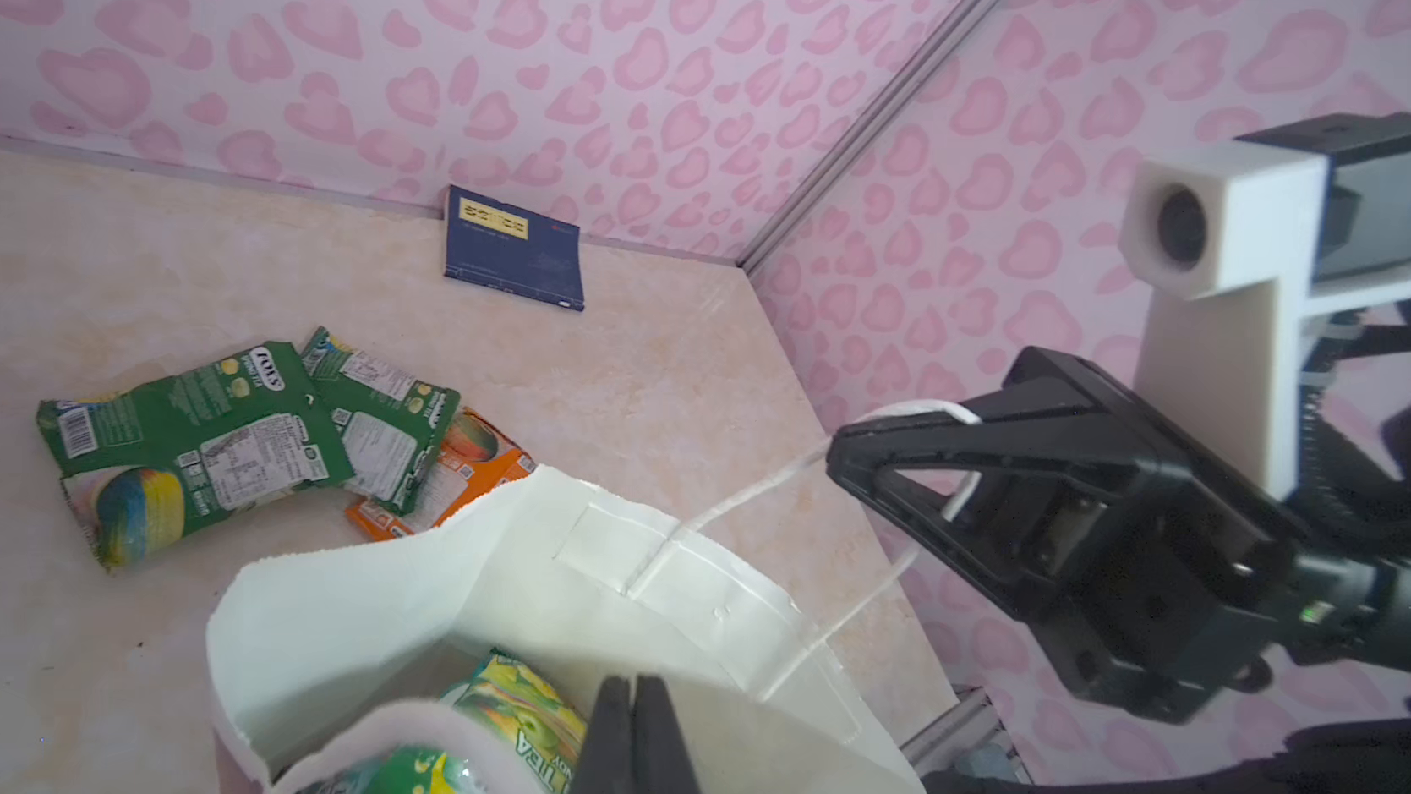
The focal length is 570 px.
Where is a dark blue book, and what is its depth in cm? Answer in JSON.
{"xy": [511, 249], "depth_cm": 73.4}
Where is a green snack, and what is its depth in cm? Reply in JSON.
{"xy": [172, 453], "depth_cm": 41.7}
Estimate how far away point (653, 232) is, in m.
0.939
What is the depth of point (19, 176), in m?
0.487
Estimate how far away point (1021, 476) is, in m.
0.172
